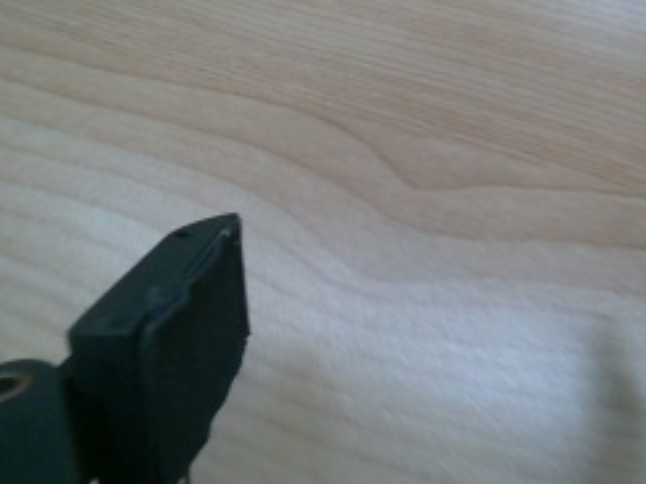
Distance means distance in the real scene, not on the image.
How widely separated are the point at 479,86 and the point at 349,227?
0.170ft

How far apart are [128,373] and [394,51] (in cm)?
11.7

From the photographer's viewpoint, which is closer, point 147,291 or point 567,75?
point 147,291

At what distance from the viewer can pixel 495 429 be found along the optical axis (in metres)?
0.111

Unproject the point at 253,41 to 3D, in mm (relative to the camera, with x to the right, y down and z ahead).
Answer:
(-19, -57, 164)

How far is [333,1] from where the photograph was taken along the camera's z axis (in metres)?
0.166

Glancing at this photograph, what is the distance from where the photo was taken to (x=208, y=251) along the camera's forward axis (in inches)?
3.40

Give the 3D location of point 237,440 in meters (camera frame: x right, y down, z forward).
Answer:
(-0.016, 0.039, 0.119)

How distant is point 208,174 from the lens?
0.148 metres

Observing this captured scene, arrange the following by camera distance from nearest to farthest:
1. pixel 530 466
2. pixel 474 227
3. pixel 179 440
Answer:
pixel 179 440, pixel 530 466, pixel 474 227

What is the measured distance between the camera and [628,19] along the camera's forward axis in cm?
14.6

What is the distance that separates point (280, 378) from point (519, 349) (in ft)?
0.163

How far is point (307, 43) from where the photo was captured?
16.1 cm

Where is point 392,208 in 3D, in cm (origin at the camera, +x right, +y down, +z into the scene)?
(1.7, -0.8, 13.5)

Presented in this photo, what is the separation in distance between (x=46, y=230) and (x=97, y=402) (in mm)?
91

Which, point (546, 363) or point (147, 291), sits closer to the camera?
point (147, 291)

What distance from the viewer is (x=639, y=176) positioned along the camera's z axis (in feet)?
0.415

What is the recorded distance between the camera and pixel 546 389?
0.112m

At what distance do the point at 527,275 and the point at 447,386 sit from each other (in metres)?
0.030

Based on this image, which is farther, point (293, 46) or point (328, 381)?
point (293, 46)

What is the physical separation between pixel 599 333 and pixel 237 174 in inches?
3.60

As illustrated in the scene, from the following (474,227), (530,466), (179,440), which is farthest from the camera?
(474,227)

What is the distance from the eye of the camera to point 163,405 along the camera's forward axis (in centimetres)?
7.1
